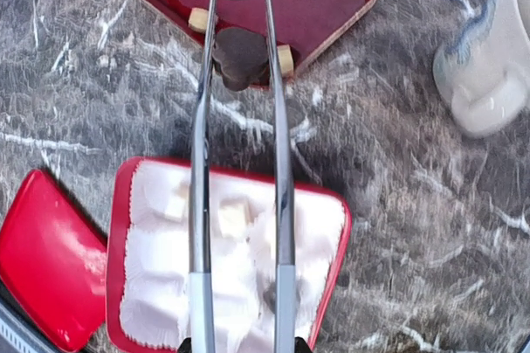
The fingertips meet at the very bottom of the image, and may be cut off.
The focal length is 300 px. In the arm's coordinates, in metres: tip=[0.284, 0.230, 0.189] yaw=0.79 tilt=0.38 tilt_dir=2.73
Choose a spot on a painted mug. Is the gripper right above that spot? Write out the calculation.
Painted mug: at (480, 69)
Going straight down, the gripper lands at: (270, 243)
Gap right in the image ≈ 0.152 m
Gap up in the image ≈ 0.135 m
Image right, in the arm's axes = (cos(yaw), sin(yaw)) = (cos(0.79), sin(0.79)) = (0.704, 0.710)
Image up, in the arm's axes = (-sin(yaw), cos(yaw)) = (-0.710, 0.704)
Move = gap right · image right + gap up · image up = 0.152 · (0.704, 0.710) + 0.135 · (-0.710, 0.704) = (0.011, 0.203) m
Goal = tip + move = (0.284, 0.230) + (0.011, 0.203) = (0.295, 0.433) m
Length of the move = √(0.011² + 0.203²) = 0.203 m
Lined up (within 0.02 m)? 0.203 ≥ 0.02, so no
